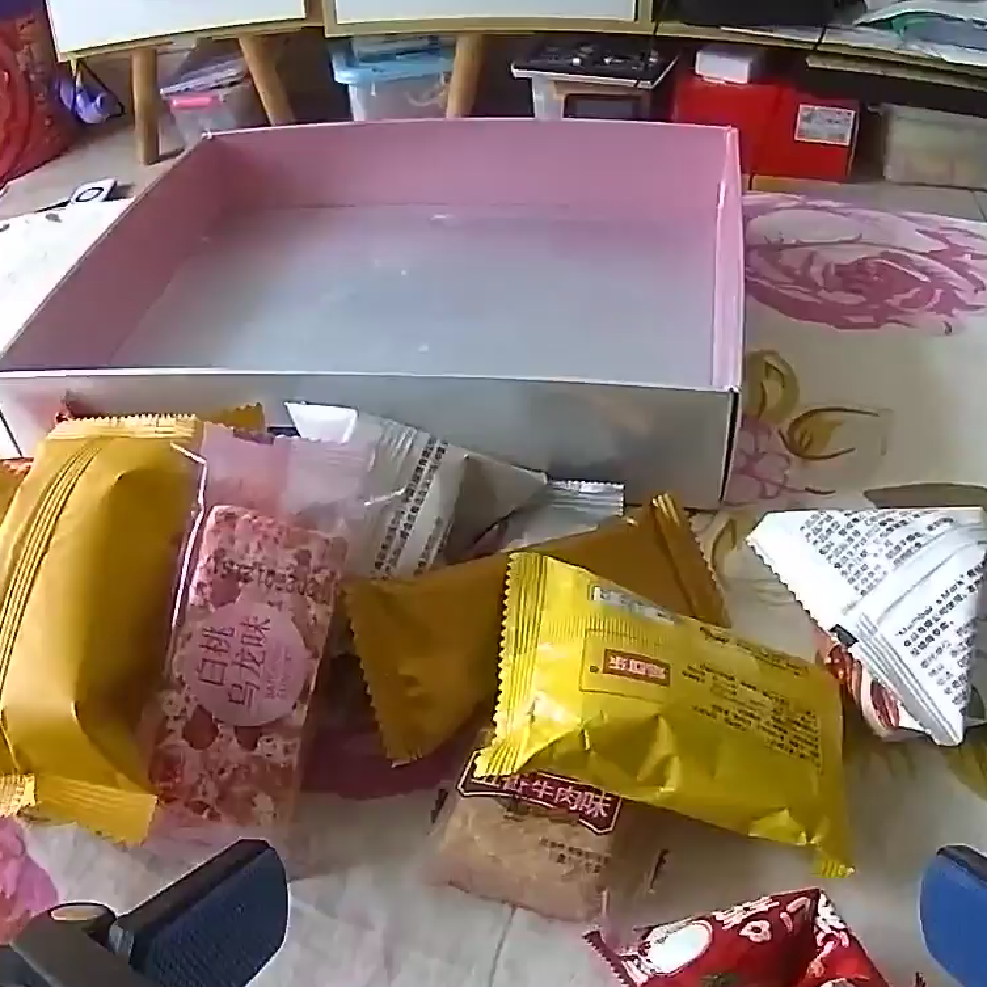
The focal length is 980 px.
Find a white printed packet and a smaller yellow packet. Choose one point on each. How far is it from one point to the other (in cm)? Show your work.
White printed packet: pixel (920, 595), depth ≈ 22.9 cm
Smaller yellow packet: pixel (644, 701), depth ≈ 20.5 cm
Gap across the image ≈ 7.2 cm
Depth gap = 22.9 − 20.5 = 2.4 cm
Total distance = √(gap across the image² + depth gap²) = √(7.2² + 2.4²) = 7.6 cm
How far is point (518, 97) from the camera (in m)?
1.16
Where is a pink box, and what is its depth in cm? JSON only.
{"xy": [513, 287], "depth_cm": 37.8}
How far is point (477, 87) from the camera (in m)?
1.12
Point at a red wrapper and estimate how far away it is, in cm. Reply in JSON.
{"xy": [767, 979], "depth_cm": 18.1}
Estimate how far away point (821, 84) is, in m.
1.06
